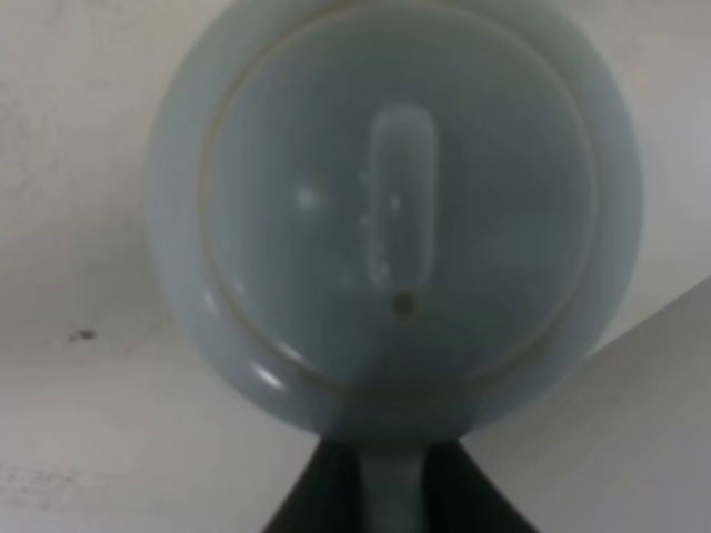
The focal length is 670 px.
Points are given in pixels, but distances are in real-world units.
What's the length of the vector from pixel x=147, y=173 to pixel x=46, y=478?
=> Somewhere around 23.7 cm.
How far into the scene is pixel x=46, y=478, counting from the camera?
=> Its depth is about 37.8 cm.
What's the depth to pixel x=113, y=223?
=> Somewhere near 24.3 cm.
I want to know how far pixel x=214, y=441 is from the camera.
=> Roughly 38.8 cm.
